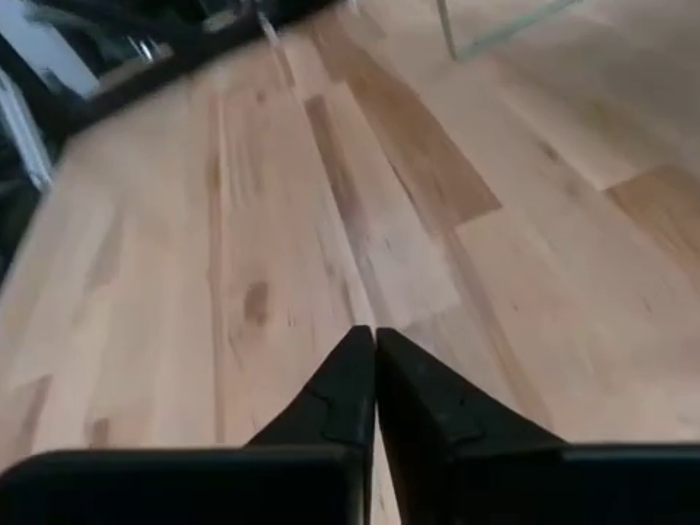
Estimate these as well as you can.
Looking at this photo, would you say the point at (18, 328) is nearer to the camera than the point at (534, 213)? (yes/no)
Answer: No.
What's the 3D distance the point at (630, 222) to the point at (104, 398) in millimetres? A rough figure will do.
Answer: 311
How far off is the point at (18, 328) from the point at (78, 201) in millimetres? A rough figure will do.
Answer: 175
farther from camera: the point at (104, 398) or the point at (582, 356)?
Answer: point at (104, 398)
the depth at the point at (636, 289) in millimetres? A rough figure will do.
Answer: 209
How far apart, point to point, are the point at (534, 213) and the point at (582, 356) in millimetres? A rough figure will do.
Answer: 88
